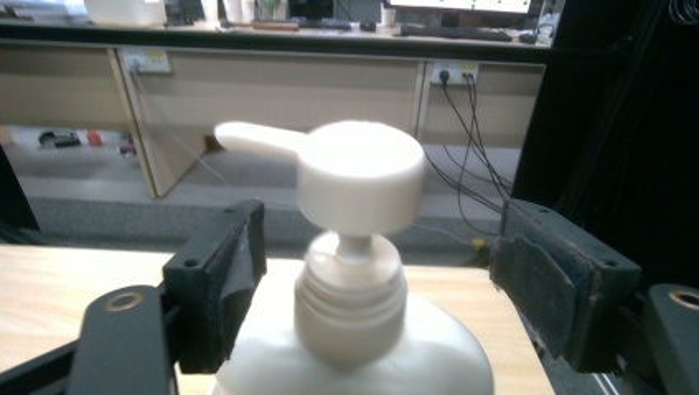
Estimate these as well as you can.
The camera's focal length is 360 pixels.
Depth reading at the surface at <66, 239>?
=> The z-distance from the camera to the surface at <66, 239> is 4.7 feet.
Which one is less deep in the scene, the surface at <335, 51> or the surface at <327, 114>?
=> Comparing the surface at <335, 51> with the surface at <327, 114>, the nearer to the camera is the surface at <335, 51>.
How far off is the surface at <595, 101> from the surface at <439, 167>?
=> In the real scene, the surface at <439, 167> and the surface at <595, 101> are separated by 3.0 feet, point to point.
